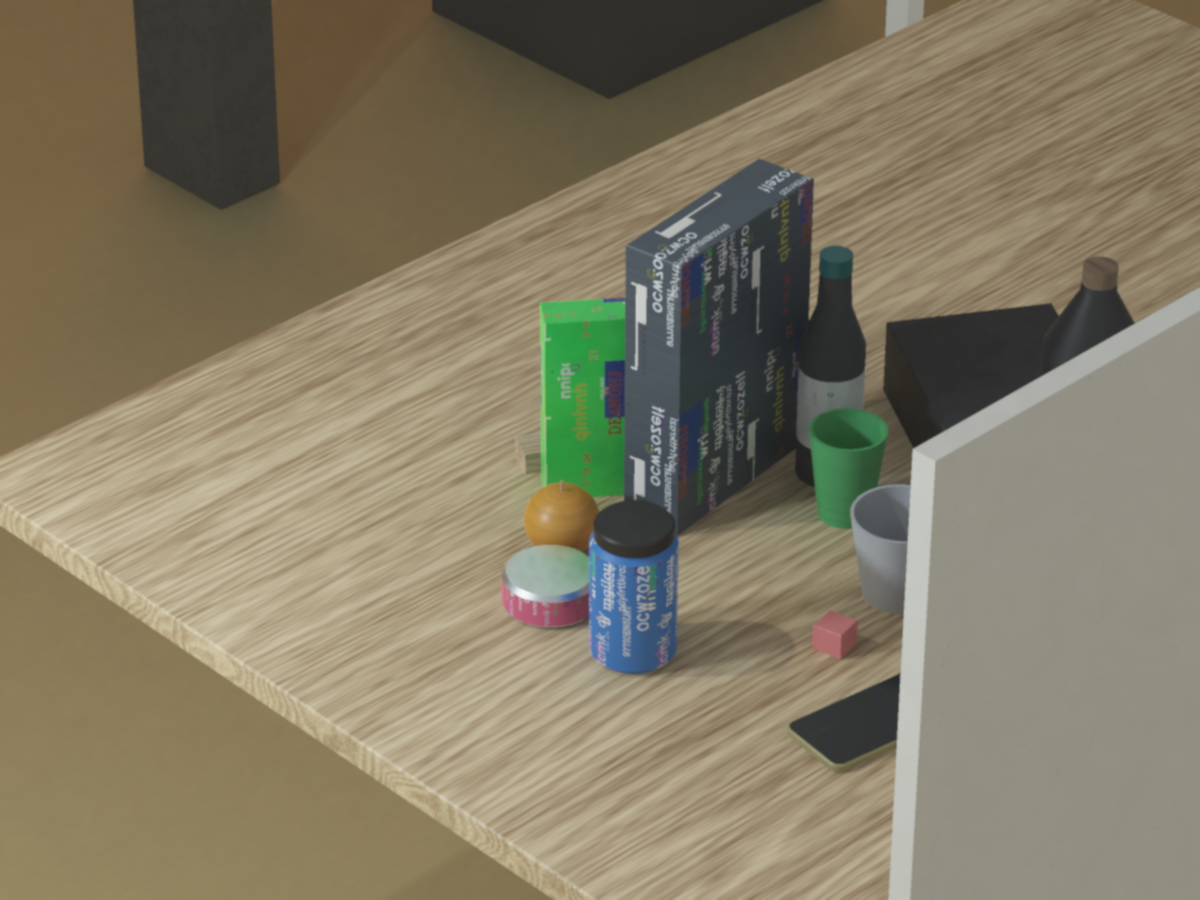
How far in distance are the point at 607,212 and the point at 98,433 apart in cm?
62.7

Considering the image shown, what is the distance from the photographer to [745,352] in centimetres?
359.8

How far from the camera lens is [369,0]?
601.4 centimetres

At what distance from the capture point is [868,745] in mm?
3347

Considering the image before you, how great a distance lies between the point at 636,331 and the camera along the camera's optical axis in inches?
138.97

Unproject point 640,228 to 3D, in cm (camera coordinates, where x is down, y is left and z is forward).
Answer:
(-22.3, -4.1, 407.0)

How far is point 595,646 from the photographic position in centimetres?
344.3

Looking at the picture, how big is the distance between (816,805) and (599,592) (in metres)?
0.270

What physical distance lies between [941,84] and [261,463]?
1000 millimetres

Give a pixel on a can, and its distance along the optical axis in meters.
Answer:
(547, 586), 3.490 meters

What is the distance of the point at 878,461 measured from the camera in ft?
11.786

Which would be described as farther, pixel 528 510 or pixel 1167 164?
pixel 1167 164

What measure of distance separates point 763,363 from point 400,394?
1.252 feet

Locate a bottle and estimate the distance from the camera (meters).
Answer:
[829,354], 3.602 meters

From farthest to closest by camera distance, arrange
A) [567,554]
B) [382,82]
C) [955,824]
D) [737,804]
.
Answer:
[382,82] > [567,554] > [737,804] > [955,824]

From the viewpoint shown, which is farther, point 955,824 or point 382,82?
point 382,82

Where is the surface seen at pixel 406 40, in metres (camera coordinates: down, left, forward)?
(-0.599, 0.283, 5.907)

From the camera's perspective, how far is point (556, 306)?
3582 millimetres

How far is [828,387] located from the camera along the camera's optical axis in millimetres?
3618
